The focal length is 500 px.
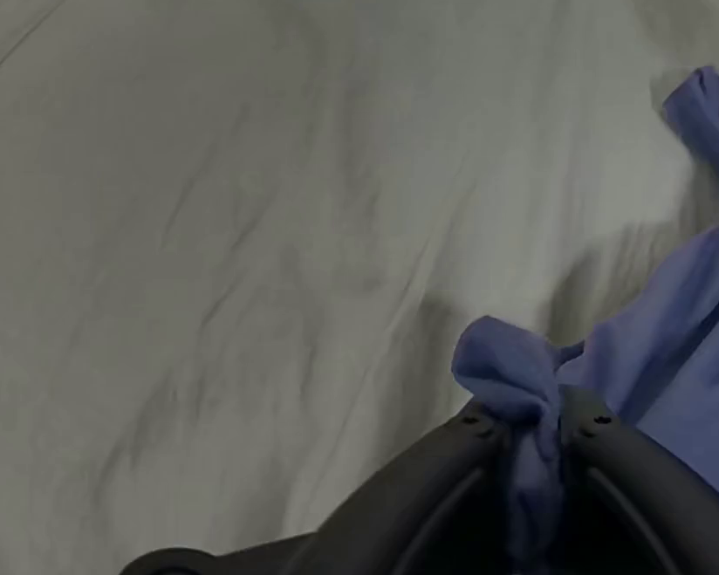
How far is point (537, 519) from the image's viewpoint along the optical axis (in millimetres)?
90

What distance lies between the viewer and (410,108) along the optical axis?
0.217m

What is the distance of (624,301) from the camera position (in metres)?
0.179

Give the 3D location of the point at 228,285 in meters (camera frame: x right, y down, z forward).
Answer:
(-0.047, 0.001, 0.179)

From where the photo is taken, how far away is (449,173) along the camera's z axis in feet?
0.664

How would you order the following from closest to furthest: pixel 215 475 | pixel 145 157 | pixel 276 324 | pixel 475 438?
pixel 475 438 < pixel 215 475 < pixel 276 324 < pixel 145 157

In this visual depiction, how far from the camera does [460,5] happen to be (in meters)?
0.253

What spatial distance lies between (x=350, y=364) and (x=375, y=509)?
0.094 meters

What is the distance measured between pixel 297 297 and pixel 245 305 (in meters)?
0.019

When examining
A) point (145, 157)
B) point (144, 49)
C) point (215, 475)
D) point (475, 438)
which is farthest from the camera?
point (144, 49)

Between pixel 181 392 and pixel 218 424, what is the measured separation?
0.016m

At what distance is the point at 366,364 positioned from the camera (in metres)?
0.169

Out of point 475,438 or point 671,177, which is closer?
point 475,438

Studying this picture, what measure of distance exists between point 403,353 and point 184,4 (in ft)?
0.725

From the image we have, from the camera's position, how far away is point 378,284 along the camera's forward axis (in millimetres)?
181

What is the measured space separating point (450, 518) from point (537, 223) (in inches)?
5.79

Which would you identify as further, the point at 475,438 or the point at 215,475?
the point at 215,475

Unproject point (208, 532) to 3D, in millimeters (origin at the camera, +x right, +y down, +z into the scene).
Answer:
(-52, 76, 145)

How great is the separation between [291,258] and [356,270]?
0.024m

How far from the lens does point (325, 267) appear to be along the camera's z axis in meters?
0.183

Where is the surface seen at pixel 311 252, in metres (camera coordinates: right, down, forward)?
(-0.018, -0.012, 0.186)

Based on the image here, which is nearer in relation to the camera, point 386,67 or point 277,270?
point 277,270

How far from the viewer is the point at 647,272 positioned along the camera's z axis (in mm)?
184
